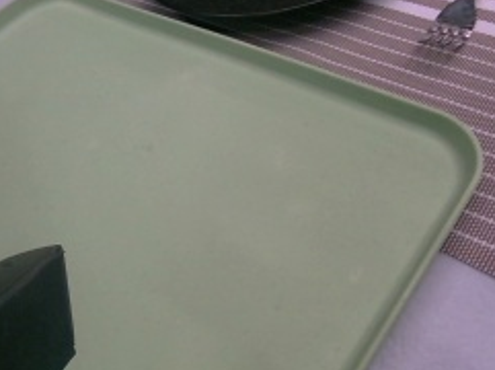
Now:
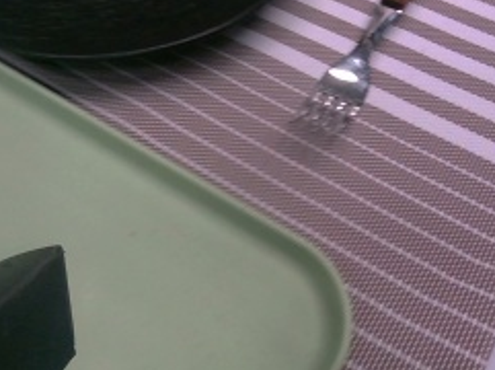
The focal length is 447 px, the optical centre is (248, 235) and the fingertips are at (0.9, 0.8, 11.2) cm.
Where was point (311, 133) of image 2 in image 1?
[432, 55]
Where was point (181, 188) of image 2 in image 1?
[338, 92]
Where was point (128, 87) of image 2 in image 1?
[284, 39]
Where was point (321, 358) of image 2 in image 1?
[456, 191]
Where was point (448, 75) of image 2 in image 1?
out of view
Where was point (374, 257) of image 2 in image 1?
[493, 129]
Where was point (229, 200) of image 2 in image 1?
[377, 94]
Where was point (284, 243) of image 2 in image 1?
[424, 116]
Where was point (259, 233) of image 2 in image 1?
[403, 114]
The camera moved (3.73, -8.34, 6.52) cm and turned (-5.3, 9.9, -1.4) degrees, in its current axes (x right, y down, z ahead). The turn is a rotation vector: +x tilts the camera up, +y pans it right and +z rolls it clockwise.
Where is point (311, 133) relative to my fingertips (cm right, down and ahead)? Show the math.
Same point in image 1: (432, 55)
Lens distortion: small
Corrected for the turn = (432, 55) rotated by (5.3, -9.9, 1.4) degrees = (357, 20)
Shift in y = 20 − 133 = -113 px
Pixels from centre = 20 − 235 = -215 px
Depth = (focal length × move down − pixels from centre × move ahead) / shift = (447 × (-8.34) − (-215) × 6.52) / (-113) = (-3727.98 − (-1401.8)) / (-113) = -2326.18 / (-113) = 20.6 cm
Right of the camera = (x − centre x) × depth / focal length = (311 − 248) × 20.6 / 447 = 2.9 cm
Down from the camera = (y − centre y) × depth / focal length = (133 − 235) × 20.6 / 447 = -4.7 cm
Offset = (right, down, depth) − fingertips = (2.9, -4.7, 20.6) − (0.9, 0.8, 11.2) = (2.0, -5.5, 9.4) cm
Is that point where the fingertips would close? no
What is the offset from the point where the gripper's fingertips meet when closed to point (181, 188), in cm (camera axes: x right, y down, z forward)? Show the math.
Same point in image 1: (338, 92)
Lens distortion: small
Corrected for the turn = (338, 92) rotated by (5.3, -9.9, 1.4) degrees = (265, 50)
Shift in y = 50 − 188 = -138 px
Pixels from centre = 50 − 235 = -185 px
Depth = (focal length × move down − pixels from centre × move ahead) / shift = (447 × (-8.34) − (-185) × 6.52) / (-138) = (-3727.98 − (-1206.2)) / (-138) = -2521.78 / (-138) = 18.3 cm
Right of the camera = (x − centre x) × depth / focal length = (181 − 248) × 18.3 / 447 = -2.7 cm
Down from the camera = (y − centre y) × depth / focal length = (188 − 235) × 18.3 / 447 = -1.9 cm
Offset = (right, down, depth) − fingertips = (-2.7, -1.9, 18.3) − (0.9, 0.8, 11.2) = (-3.6, -2.7, 7.1) cm
Is that point where the fingertips would close? no
